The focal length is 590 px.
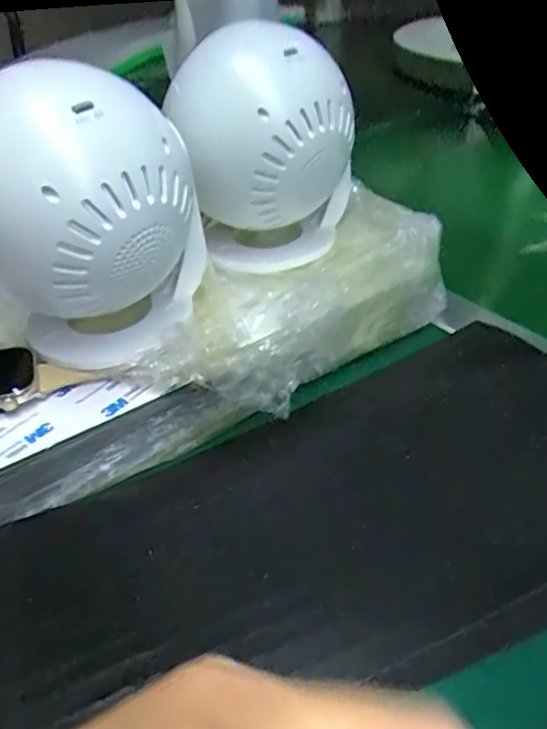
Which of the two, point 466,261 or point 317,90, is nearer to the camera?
point 317,90

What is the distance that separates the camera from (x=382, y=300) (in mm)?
338

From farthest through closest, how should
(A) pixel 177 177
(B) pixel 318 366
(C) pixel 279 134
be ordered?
(B) pixel 318 366 > (C) pixel 279 134 > (A) pixel 177 177

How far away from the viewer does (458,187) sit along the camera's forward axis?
873mm

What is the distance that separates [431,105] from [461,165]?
10.3cm

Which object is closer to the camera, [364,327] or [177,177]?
[177,177]

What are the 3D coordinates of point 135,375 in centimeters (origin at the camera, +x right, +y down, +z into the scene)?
(-6.5, 0.5, 27.7)

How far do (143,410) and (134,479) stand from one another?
37 millimetres

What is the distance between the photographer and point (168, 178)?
0.800 ft

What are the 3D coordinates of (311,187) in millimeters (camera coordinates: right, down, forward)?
(22, -99, 328)

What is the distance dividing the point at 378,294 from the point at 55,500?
202mm

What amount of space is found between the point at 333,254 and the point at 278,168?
0.079 m

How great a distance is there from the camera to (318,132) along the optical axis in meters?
0.297

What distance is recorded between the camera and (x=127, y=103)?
24.3cm

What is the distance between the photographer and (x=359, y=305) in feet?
1.077

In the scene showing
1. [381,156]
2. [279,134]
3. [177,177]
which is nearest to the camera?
[177,177]

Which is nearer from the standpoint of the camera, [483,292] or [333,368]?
[333,368]

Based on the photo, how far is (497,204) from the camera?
2.817ft

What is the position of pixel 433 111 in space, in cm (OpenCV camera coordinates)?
(22.1, -34.9, 80.9)

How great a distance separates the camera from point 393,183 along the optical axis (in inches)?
34.59

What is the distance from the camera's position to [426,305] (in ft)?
1.220
